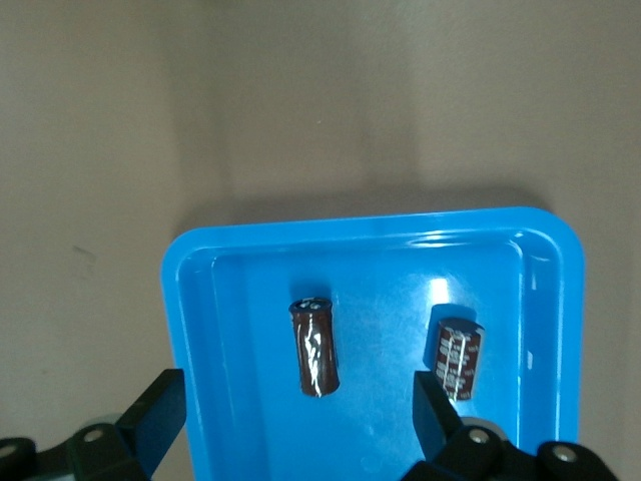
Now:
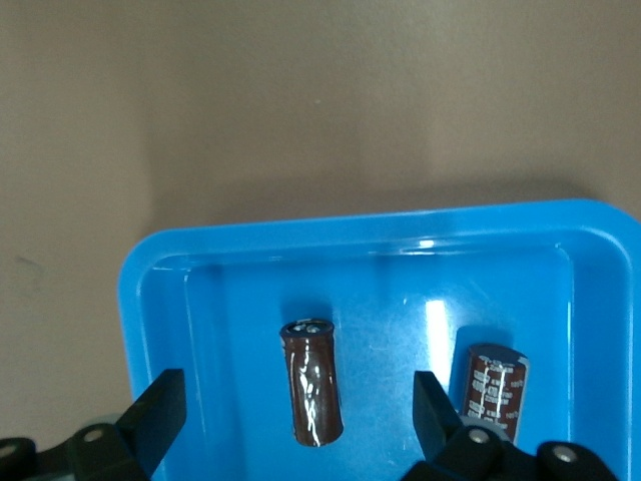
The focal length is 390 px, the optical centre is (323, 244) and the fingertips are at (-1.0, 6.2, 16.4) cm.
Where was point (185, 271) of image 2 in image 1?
[212, 259]
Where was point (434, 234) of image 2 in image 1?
[414, 232]
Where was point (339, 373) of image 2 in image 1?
[336, 341]
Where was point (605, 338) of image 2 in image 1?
[543, 314]
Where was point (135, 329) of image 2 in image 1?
[175, 306]
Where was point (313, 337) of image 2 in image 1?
[316, 312]
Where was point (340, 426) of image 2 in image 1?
[336, 381]
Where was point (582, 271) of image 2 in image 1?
[529, 261]
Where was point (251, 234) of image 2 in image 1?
[267, 232]
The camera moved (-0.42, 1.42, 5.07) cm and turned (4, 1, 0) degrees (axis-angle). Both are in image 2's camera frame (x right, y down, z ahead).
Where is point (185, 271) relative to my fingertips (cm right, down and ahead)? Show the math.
Match in image 1: (212, 259)
Lens distortion: small
With the camera's turn undone = (212, 259) rotated by (-4, -1, 0) degrees = (204, 287)
Disparity in x = 204 - 185 = 19 px
Pixels from centre = 204 - 323 = -119 px
Depth = (focal length × move right - pixels from centre × move ahead) / disparity = (390 × (-0.42) - (-119) × 5.07) / 19 = (-163.8 - (-603.33)) / 19 = 439.53 / 19 = 23.1 cm
Right of the camera = (x - centre x) × depth / focal length = (185 - 323) × 23.1 / 390 = -8.2 cm
Down from the camera = (y - centre y) × depth / focal length = (271 - 244) × 23.1 / 390 = 1.6 cm
Offset = (right, down, depth) - fingertips = (-8.2, 1.6, 23.1) - (-1.0, 6.2, 16.4) = (-7.2, -4.6, 6.7) cm
Between the fingers? no
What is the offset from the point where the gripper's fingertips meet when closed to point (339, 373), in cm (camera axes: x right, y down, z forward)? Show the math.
Match in image 1: (336, 341)
Lens distortion: small, but the shift is too small to rely on once the turn is undone
Estimated depth ≈ 22.7 cm
Right of the camera = (x - centre x) × depth / focal length = (339 - 323) × 22.7 / 390 = 0.9 cm
Down from the camera = (y - centre y) × depth / focal length = (373 - 244) × 22.7 / 390 = 7.5 cm
Offset = (right, down, depth) - fingertips = (0.9, 7.5, 22.7) - (-1.0, 6.2, 16.4) = (1.9, 1.3, 6.3) cm
Between the fingers? no
